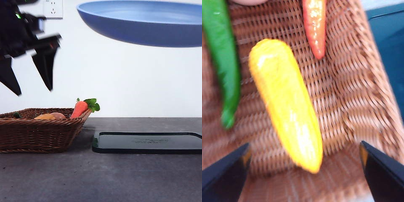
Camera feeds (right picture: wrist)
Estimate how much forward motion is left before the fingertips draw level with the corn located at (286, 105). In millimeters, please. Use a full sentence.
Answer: In the gripper's forward direction, the gap from the tips to the corn located at (286, 105) measures 71 mm.
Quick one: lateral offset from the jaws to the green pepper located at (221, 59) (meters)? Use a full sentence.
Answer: The left/right gap between the gripper fingers and the green pepper located at (221, 59) measures 0.092 m left.
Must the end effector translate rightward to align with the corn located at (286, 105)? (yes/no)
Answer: no
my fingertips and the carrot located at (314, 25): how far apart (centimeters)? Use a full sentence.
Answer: From the end effector fingertips to the carrot located at (314, 25) it is 15.6 cm.
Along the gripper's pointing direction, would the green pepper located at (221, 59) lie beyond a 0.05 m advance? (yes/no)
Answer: yes
